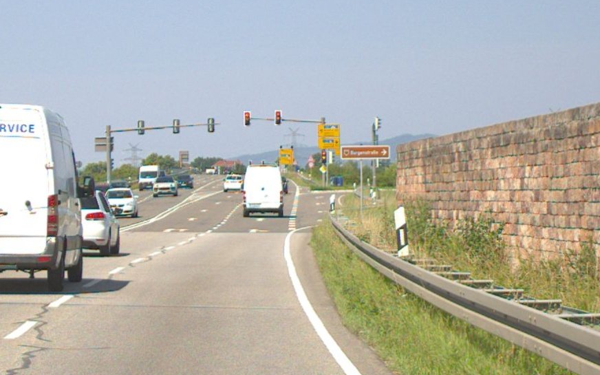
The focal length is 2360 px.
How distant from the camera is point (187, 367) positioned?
1970cm

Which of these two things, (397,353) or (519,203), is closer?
(397,353)

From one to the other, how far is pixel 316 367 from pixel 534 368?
4758mm

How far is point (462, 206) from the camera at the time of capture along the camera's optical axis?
1569 inches

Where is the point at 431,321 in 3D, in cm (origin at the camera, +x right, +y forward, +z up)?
(128, 2312, -130)

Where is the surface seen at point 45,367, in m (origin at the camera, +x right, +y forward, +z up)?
(-2.10, 19.37, -1.48)

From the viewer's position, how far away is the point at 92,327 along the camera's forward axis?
25.2 meters

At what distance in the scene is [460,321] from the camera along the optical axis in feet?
70.9

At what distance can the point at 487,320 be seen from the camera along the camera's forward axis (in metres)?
19.0

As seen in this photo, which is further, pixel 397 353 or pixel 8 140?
pixel 8 140

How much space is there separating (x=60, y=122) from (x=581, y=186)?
7.32 metres

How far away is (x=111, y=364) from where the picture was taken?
2007cm

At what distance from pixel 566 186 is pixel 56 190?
685 cm

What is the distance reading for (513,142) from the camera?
1340 inches

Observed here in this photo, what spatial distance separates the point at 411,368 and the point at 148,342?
3822mm

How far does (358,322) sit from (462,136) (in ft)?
43.1

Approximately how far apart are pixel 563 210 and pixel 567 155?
74 cm

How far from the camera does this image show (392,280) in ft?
100

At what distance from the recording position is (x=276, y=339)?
23.8 metres

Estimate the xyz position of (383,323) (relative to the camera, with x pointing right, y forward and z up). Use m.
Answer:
(0.91, 25.73, -1.48)
